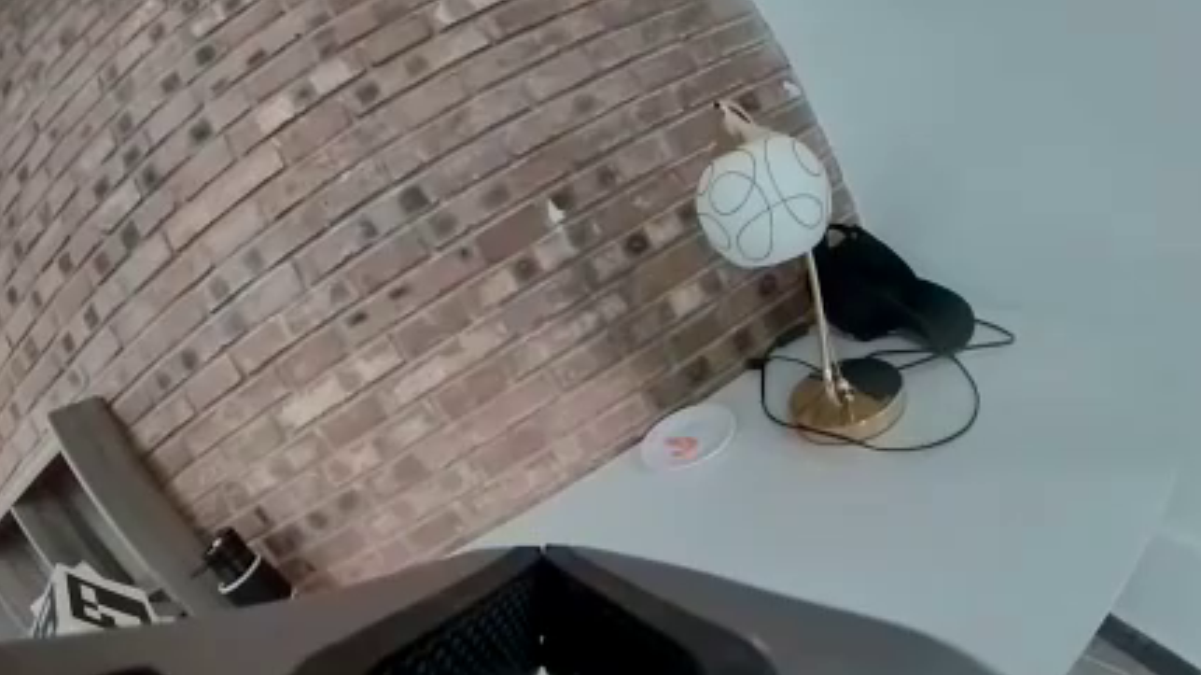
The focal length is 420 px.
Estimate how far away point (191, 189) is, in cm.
53.5
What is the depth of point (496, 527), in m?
0.687
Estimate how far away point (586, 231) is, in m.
0.633
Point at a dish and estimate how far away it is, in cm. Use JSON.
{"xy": [690, 441], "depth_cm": 61.1}
